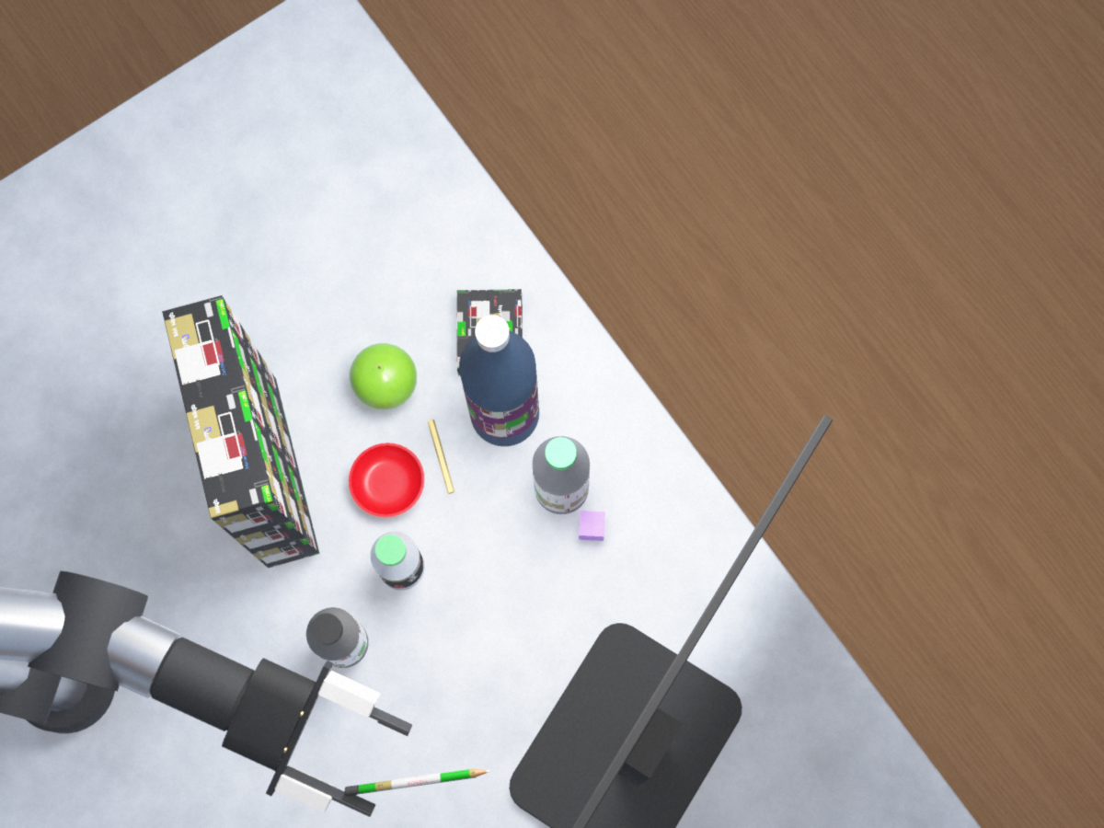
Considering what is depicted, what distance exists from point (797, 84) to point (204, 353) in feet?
5.013

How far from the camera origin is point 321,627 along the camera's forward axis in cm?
159.4

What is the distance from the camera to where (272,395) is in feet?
5.612

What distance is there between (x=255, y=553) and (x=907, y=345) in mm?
1334

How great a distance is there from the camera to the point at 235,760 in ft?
5.548

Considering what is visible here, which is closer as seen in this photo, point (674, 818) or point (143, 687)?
point (143, 687)

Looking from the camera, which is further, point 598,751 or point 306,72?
point 306,72

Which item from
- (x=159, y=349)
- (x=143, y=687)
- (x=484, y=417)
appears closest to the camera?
(x=143, y=687)

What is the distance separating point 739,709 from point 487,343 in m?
0.493

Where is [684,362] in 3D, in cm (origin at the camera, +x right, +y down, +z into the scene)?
(21.3, -8.4, 262.4)

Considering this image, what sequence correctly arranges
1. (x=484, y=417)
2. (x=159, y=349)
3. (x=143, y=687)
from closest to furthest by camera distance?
1. (x=143, y=687)
2. (x=484, y=417)
3. (x=159, y=349)

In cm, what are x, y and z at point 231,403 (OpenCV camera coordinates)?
(-29.2, -1.0, 148.5)

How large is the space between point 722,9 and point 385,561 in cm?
149.7

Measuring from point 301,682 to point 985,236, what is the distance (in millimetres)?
1682

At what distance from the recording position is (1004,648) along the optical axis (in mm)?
2505

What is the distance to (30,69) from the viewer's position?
2764 mm

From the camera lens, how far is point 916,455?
2581 millimetres

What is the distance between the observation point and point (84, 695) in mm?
1675

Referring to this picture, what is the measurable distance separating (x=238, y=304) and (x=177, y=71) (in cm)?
29.6

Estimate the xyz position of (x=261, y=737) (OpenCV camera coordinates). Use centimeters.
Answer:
(-24.2, 26.9, 135.5)

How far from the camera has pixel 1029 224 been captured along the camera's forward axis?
267.6 cm

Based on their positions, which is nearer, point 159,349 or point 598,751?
point 598,751

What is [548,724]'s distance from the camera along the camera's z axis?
168.7cm
